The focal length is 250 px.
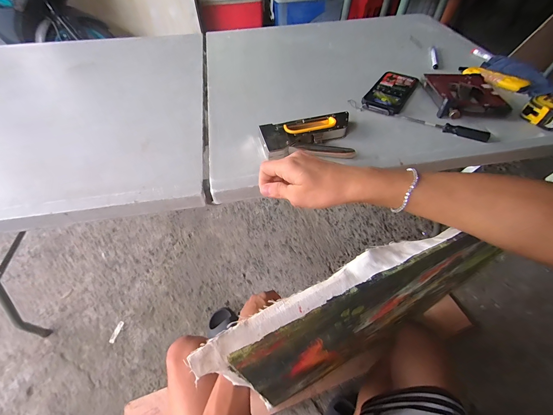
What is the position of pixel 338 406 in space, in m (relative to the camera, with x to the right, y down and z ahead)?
(0.193, 0.616, 0.766)

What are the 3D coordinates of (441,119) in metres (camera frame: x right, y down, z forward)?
(0.318, -0.170, 0.477)

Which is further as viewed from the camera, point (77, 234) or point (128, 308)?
point (77, 234)

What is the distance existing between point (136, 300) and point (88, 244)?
41.4 cm

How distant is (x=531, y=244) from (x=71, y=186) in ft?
1.898

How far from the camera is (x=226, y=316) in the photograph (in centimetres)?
90.4

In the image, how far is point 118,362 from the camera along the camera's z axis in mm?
883

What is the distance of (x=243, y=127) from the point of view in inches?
18.86

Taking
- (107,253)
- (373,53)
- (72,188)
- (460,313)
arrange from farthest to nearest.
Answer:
1. (107,253)
2. (460,313)
3. (373,53)
4. (72,188)

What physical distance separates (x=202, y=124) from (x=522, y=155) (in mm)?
604

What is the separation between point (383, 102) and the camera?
50.8 cm

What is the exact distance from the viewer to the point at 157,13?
213.2cm

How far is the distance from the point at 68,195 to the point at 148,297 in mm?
771

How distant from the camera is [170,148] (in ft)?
1.477

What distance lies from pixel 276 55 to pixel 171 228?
907 millimetres

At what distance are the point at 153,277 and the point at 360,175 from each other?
1073 millimetres

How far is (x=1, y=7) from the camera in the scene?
4.998 feet

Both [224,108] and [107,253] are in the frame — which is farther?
[107,253]

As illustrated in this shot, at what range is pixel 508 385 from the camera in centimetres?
85.3

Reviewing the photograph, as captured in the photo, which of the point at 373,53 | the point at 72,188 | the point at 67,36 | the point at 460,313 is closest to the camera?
the point at 72,188

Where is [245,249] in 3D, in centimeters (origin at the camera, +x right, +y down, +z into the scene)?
(-14.4, 19.4, 114.0)

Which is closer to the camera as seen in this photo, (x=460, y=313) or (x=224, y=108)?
(x=224, y=108)

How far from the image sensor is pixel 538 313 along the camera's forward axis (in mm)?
890
